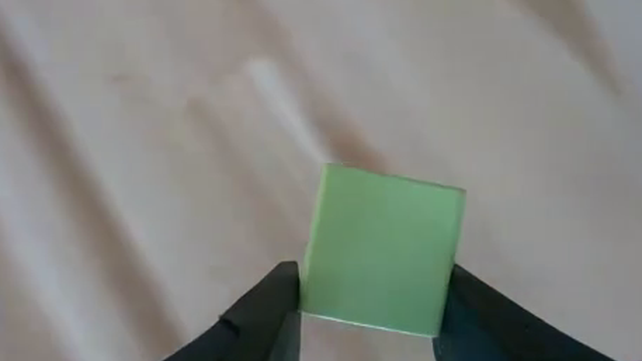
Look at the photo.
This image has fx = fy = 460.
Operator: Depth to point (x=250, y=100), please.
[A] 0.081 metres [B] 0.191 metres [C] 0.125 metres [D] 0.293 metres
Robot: B
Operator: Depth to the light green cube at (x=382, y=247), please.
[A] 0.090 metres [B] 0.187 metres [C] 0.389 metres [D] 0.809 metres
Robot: A
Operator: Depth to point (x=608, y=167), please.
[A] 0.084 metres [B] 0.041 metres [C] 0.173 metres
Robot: C
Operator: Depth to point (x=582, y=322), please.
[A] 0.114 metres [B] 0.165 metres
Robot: B
